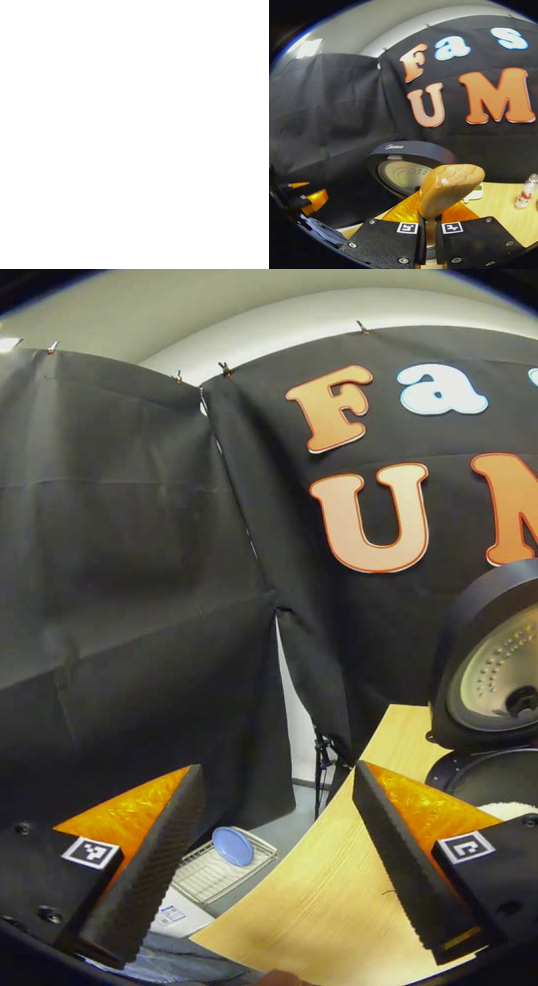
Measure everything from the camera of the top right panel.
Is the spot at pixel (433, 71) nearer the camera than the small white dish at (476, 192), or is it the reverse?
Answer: The small white dish at (476, 192).
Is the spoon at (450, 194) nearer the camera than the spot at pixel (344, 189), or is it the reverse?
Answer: The spoon at (450, 194).
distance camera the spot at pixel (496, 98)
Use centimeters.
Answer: Around 42.8 cm.
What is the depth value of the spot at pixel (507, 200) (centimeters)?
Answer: Around 31.3 cm.
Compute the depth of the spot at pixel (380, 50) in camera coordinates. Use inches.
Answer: Around 38.7 in.
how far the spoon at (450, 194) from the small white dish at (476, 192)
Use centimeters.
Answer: Around 59.5 cm.
